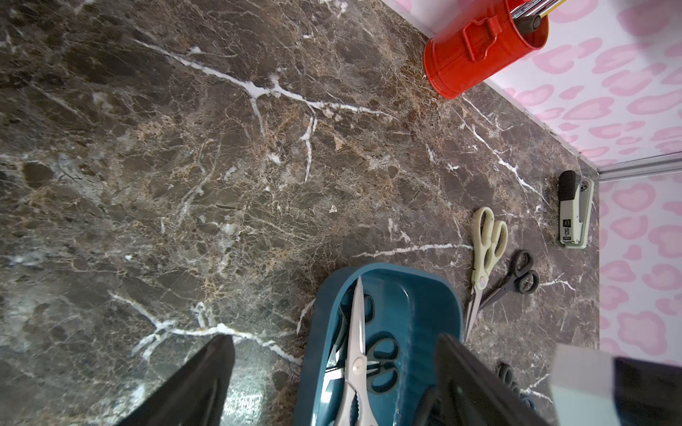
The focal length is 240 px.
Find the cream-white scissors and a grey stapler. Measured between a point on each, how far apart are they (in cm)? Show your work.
Cream-white scissors: at (491, 235), depth ≈ 39.0 cm
Grey stapler: at (576, 187), depth ≈ 49.7 cm
Gap across the image ≈ 26.3 cm
Depth gap = 49.7 − 39.0 = 10.7 cm
Straight-line distance = √(gap across the image² + depth gap²) = √(26.3² + 10.7²) = 28.4 cm
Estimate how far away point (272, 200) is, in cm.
24.5
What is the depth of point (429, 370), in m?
0.276
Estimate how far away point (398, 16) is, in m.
0.345
